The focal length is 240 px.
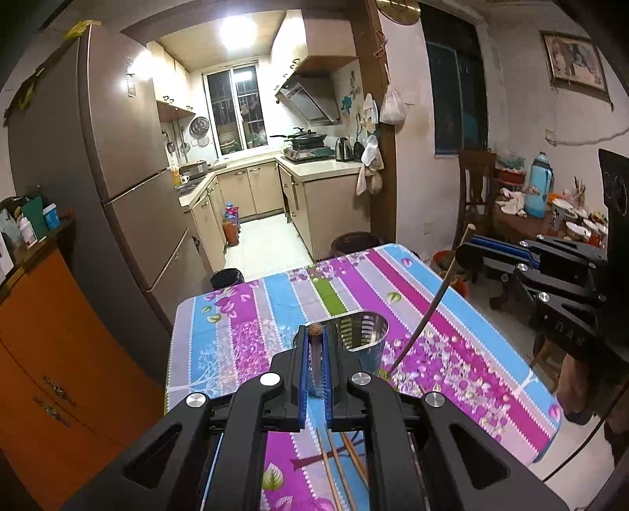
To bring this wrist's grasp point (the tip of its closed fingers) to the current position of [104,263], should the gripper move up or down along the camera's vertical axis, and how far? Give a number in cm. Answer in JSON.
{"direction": "up", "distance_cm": 5.1}

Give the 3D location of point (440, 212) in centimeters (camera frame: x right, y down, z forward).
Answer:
(102.1, -44.3, 171.8)

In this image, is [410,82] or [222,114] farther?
[222,114]

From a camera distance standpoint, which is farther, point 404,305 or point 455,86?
point 455,86

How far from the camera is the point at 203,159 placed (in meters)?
2.879

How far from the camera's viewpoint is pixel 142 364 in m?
0.861

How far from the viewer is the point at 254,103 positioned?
280.1 cm

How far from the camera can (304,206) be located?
5.961 ft

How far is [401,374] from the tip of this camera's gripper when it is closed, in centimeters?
38.0

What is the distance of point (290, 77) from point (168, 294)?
202.7cm

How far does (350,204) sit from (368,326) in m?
1.510

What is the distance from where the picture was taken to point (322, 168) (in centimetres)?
172.5

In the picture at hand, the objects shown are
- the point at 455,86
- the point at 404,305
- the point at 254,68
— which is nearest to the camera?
the point at 404,305

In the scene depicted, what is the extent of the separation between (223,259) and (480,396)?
2.270 metres

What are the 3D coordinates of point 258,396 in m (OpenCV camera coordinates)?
(-0.018, 0.042, 0.071)

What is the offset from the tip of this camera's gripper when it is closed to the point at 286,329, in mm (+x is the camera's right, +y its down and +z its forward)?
(-63, 110, 430)

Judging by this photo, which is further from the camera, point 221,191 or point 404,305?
point 221,191

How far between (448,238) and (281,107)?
8.953 ft

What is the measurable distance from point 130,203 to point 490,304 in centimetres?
207.4

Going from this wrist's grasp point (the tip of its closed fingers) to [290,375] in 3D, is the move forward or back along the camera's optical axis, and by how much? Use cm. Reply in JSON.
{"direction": "back", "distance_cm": 4.5}

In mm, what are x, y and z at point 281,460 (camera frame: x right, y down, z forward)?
(-53, 322, 308)

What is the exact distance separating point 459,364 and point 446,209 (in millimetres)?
1672

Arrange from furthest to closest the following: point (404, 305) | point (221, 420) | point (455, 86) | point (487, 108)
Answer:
point (487, 108)
point (455, 86)
point (404, 305)
point (221, 420)

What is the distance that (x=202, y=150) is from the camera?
2.803 metres

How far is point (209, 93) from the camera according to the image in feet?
8.122

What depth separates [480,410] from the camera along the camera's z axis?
0.311 metres

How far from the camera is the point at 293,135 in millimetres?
2220
